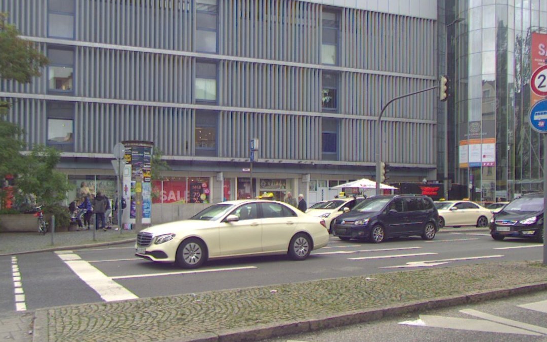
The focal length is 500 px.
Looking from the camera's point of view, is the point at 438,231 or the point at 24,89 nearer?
the point at 438,231

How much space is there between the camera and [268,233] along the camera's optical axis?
11.6m

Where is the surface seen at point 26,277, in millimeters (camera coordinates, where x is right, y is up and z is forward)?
(-4525, -1868, 8617)

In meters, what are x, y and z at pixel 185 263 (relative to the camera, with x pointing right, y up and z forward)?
(-1.95, -1.97, 10.81)

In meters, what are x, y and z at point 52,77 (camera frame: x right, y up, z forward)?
(-17.01, 6.93, 37.04)

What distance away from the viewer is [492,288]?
7357 mm

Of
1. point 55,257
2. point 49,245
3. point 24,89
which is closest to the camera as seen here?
point 55,257

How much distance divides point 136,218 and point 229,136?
21.9 metres

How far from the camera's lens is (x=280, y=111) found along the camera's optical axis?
42501 millimetres

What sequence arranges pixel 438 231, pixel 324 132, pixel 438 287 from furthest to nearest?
pixel 324 132 → pixel 438 231 → pixel 438 287

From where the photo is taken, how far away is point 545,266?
9842 mm

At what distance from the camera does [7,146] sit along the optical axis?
1721 centimetres

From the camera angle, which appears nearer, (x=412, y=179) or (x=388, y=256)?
(x=388, y=256)

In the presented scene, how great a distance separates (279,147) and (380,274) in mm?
33981

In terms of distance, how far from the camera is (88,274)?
9.10 m

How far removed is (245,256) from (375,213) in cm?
738

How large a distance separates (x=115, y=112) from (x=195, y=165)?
7497 mm

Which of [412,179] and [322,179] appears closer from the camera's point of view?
[322,179]

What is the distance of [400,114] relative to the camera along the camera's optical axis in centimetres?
4755

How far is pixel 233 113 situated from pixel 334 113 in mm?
9132

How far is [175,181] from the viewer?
41639 millimetres

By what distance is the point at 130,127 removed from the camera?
1462 inches

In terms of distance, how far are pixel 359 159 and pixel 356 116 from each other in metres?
3.76
